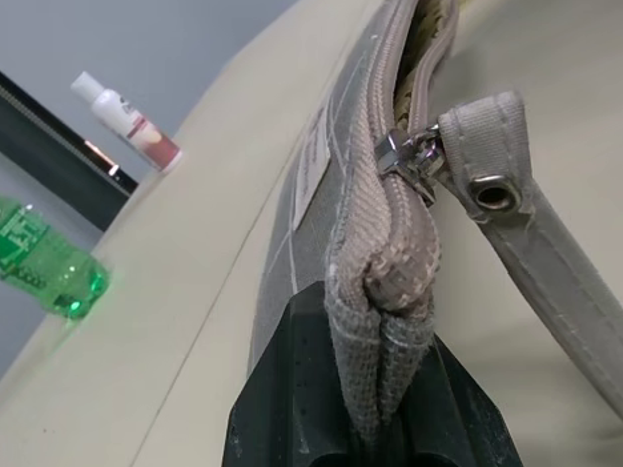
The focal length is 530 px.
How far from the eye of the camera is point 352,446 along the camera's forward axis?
61 mm

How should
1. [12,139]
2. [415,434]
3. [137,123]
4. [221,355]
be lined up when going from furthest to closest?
1. [12,139]
2. [137,123]
3. [221,355]
4. [415,434]

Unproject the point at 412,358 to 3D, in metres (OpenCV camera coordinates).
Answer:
(0.012, 0.015, 0.062)

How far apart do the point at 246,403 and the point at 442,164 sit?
0.135 feet

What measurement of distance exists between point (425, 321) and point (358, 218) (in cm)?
1.6

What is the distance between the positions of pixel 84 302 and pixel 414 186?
44.1 cm

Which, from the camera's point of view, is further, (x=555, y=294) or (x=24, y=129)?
(x=24, y=129)

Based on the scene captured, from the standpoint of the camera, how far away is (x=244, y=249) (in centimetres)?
30.2

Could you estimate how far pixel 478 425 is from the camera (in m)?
0.064

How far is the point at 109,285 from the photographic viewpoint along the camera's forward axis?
47.0 centimetres

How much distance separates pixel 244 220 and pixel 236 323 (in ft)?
0.327

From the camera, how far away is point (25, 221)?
430mm

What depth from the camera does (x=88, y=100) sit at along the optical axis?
578 millimetres

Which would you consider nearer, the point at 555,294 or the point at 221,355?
the point at 555,294

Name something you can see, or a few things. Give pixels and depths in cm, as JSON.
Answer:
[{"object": "metal zipper slider", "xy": [410, 158], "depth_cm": 7.6}, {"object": "grey strap", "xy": [563, 278], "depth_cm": 7.6}]

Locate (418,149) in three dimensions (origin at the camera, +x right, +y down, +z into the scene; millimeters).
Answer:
(15, -12, 75)

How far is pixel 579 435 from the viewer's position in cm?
9.9

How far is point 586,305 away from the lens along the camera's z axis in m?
0.079
